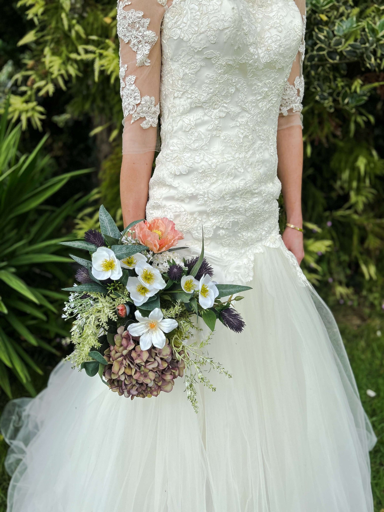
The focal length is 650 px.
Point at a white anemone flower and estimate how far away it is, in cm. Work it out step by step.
Pixel: (151, 329)
Edges: (130, 335), (176, 322)
Apparent span = √((176 − 130)² + (335 − 322)²) = 48 px
True span ≈ 9.5 cm
Depth = focal length × true span / apparent span = 650 × 9.5 / 48 = 128.6 cm
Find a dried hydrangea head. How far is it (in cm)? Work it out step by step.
Pixel: (140, 368)
Edges: (105, 359), (181, 376)
Apparent span = √((181 − 105)² + (376 − 359)²) = 78 px
True span ≈ 15.5 cm
Depth = focal length × true span / apparent span = 650 × 15.5 / 78 = 129.2 cm
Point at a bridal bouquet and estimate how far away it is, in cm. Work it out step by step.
Pixel: (145, 309)
Edges: (102, 206), (195, 410)
Apparent span = √((195 − 102)² + (410 − 206)²) = 224 px
True span ≈ 45.3 cm
Depth = focal length × true span / apparent span = 650 × 45.3 / 224 = 131.5 cm
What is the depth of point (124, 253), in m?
1.273
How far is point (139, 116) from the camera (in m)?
1.432
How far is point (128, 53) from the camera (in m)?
1.398
